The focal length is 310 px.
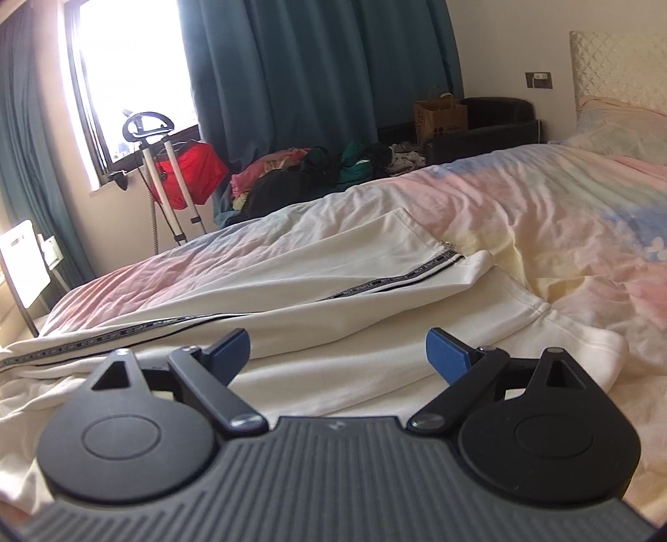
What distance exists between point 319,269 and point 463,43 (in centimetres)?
179.7

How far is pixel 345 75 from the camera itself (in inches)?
58.01

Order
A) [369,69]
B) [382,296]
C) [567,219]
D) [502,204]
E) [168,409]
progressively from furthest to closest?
[369,69] → [502,204] → [567,219] → [382,296] → [168,409]

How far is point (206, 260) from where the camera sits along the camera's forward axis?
0.61m

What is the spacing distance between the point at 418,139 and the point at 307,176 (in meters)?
0.82

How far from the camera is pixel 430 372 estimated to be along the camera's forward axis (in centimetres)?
27.2

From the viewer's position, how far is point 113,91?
131.3 cm

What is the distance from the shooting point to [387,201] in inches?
25.30

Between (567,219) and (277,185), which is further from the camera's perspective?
(277,185)

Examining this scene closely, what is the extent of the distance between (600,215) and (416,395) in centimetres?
49.4

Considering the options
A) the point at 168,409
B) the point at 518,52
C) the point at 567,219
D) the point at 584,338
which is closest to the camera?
the point at 168,409

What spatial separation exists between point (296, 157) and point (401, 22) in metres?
1.04

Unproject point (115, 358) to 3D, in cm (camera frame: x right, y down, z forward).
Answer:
(-6.8, 3.0, 7.3)

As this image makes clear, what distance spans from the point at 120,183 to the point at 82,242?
1.665 feet

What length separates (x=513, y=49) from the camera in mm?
1112

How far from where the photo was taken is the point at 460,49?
1487mm

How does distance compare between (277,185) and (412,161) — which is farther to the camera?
(412,161)

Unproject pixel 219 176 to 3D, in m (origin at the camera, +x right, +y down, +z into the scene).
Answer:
(-0.545, -0.378, 1.311)

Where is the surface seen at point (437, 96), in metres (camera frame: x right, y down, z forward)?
(0.602, -0.998, 1.654)

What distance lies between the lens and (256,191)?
117.3cm

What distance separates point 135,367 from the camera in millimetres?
71

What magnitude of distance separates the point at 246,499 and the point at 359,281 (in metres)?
0.40

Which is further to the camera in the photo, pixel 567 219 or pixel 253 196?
pixel 253 196
